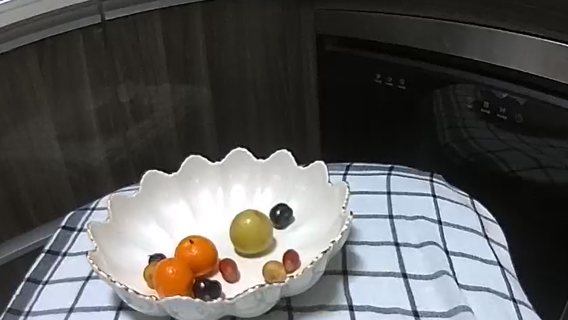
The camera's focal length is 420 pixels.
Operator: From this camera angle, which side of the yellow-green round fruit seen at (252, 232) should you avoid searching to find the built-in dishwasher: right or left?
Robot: left
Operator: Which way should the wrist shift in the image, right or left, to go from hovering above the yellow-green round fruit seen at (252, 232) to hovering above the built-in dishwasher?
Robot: right
